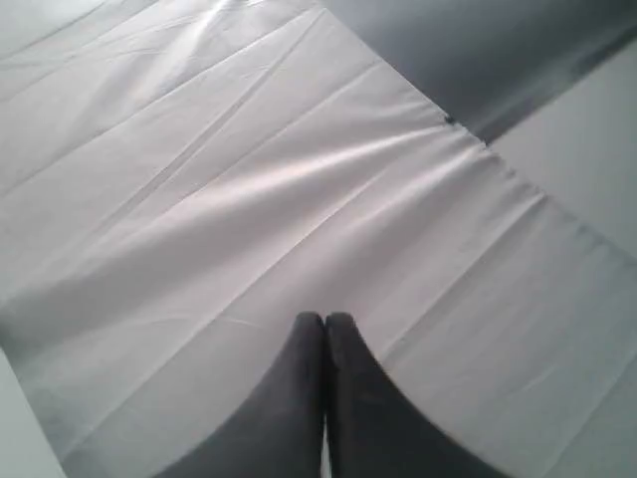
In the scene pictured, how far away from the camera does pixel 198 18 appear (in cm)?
46.3

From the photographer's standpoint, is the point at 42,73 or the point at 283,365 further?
the point at 42,73

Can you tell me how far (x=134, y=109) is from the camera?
16.06 inches

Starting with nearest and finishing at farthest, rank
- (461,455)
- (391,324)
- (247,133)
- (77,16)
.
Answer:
1. (461,455)
2. (391,324)
3. (247,133)
4. (77,16)

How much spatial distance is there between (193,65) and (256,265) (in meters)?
0.207

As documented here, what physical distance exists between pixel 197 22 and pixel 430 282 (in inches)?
12.73

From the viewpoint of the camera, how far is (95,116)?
40.7 centimetres

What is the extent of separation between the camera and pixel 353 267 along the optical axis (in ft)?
1.049

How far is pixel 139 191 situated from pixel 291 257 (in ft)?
0.416

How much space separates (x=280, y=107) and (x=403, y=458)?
14.21 inches

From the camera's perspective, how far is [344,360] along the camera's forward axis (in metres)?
0.091

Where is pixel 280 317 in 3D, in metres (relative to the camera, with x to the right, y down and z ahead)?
(-0.023, 0.063, 0.306)

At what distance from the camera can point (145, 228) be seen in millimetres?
345

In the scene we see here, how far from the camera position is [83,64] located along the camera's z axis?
0.425 metres

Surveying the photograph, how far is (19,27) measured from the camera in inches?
17.44

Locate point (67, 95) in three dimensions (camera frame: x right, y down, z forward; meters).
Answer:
(-0.205, -0.100, 0.407)

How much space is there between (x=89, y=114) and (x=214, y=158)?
122 mm

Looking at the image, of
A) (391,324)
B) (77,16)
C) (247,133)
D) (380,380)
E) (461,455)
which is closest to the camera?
(461,455)

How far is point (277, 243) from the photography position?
333mm

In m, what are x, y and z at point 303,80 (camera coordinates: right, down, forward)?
(-0.012, -0.116, 0.416)

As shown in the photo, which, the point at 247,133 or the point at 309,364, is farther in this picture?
the point at 247,133

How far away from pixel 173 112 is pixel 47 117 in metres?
0.098

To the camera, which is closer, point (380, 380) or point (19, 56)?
point (380, 380)
